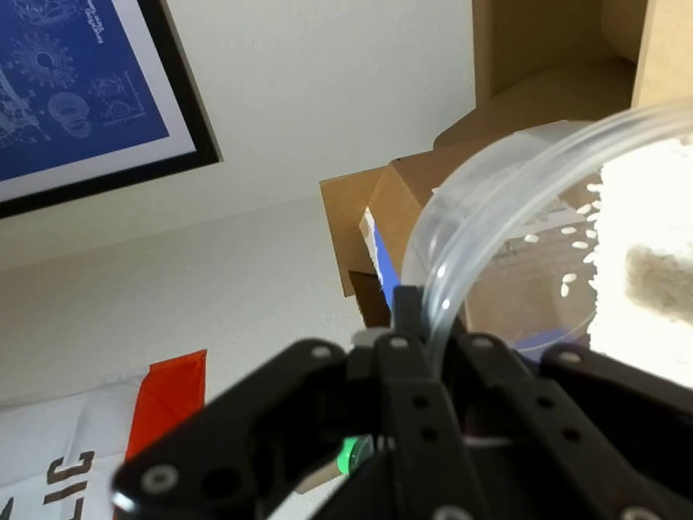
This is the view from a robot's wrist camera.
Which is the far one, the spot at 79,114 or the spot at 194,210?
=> Between the spot at 79,114 and the spot at 194,210, the object deeper in the scene is the spot at 194,210.
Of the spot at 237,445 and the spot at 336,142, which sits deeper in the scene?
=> Between the spot at 237,445 and the spot at 336,142, the object deeper in the scene is the spot at 336,142.
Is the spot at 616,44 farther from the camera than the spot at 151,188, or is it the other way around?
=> From the camera's viewpoint, the farther of the spot at 616,44 and the spot at 151,188 is the spot at 151,188.
